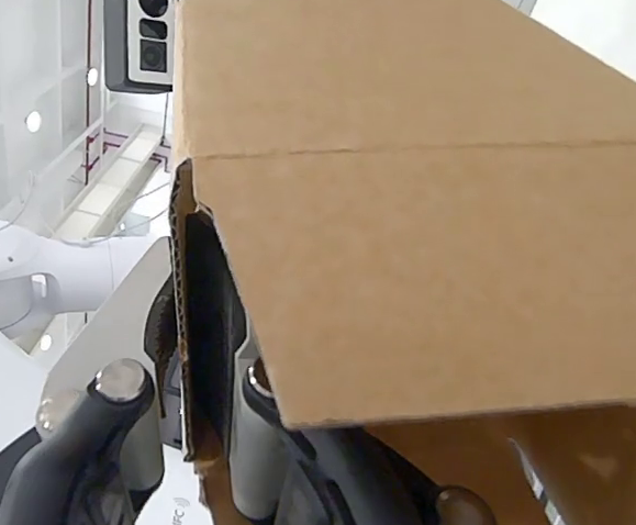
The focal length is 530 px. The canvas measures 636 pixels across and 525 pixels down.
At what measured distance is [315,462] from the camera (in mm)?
78

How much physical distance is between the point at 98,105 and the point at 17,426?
280.67 inches

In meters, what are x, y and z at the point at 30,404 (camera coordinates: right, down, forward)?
(-0.226, 0.113, 0.383)

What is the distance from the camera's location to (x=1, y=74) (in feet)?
15.60

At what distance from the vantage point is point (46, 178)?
5751 millimetres

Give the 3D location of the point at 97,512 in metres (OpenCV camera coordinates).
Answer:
(-0.033, 0.037, 0.073)

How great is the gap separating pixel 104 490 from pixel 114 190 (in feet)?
21.81

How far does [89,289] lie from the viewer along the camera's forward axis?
1.899 ft

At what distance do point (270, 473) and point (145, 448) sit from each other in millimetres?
21

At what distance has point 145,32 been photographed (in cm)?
27.1

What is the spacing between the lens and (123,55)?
0.27 m

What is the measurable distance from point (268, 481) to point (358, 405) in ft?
0.10

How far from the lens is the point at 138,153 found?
6.58 meters

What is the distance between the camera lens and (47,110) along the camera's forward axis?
5653mm

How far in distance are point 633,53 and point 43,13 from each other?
616.4cm

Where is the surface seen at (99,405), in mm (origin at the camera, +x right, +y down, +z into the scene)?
(-35, 23, 80)

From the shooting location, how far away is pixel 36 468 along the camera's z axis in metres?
0.07
